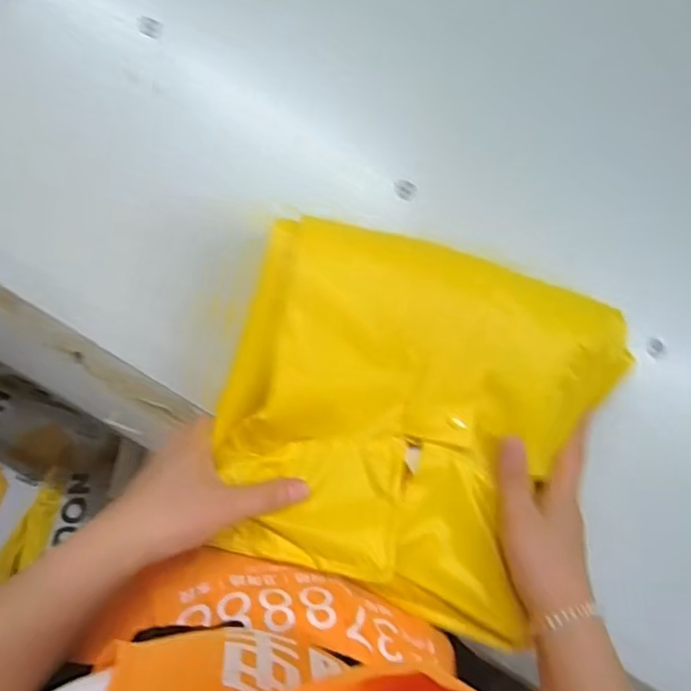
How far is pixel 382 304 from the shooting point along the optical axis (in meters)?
0.387

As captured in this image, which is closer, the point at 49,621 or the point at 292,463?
the point at 49,621

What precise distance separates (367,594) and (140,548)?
0.153 metres

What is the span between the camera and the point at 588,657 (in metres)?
0.334

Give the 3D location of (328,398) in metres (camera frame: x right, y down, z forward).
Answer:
(-0.011, 0.034, 0.383)

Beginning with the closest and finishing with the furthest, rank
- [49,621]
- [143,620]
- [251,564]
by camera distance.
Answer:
[49,621] < [143,620] < [251,564]

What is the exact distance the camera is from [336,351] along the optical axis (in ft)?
1.254

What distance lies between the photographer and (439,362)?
0.391 metres

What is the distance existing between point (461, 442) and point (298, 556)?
127 mm

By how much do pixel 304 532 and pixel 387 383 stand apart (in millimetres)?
107

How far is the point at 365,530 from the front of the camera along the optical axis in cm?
36.6

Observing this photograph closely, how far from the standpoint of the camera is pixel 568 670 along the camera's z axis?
1.116ft

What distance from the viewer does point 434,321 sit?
1.287 feet

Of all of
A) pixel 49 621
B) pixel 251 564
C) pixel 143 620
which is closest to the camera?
pixel 49 621

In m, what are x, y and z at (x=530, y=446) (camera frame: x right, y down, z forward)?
(0.124, 0.067, 0.401)

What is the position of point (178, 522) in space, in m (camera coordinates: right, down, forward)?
(-0.093, 0.099, 0.335)

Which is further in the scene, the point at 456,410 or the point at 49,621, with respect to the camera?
the point at 456,410

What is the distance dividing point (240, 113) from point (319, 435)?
1.011 ft

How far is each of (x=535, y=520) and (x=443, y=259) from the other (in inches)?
7.11

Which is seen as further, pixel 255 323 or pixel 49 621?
pixel 255 323

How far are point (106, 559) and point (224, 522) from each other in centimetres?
6.4

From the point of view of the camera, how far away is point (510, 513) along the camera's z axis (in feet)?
1.265

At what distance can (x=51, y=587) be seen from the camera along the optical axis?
30.3 centimetres
